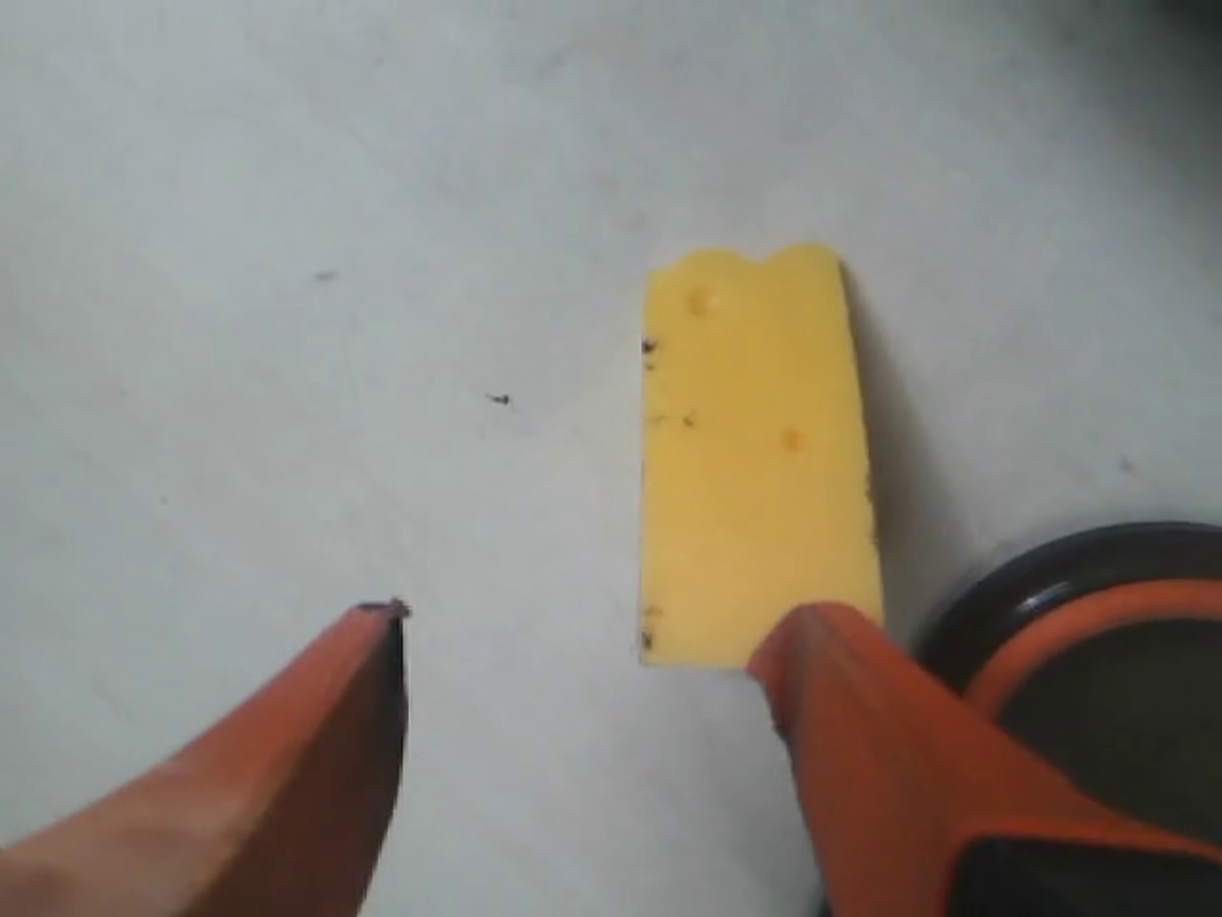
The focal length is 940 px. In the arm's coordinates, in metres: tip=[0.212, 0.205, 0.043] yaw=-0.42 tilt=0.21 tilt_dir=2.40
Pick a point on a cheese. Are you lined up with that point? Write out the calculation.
Cheese: pixel (757, 514)
Where the gripper would land: (621, 621)
Gap right in the image ≈ 0.018 m
Gap up in the image ≈ 0.014 m
Image right, in the arm's axes = (cos(yaw), sin(yaw)) = (cos(-0.42), sin(-0.42)) = (0.913, -0.408)
Image up, in the arm's axes = (-sin(yaw), cos(yaw)) = (0.408, 0.913)
Move = gap right × image right + gap up × image up = 0.018 × (0.913, -0.408) + 0.014 × (0.408, 0.913) = (0.022, 0.005) m
Target = tip + move = (0.212, 0.205) + (0.022, 0.005) = (0.234, 0.210) m
Length of the move = √(0.022² + 0.005²) = 0.023 m
Lined up (within 0.02 m)? 0.023 ≥ 0.02, so no
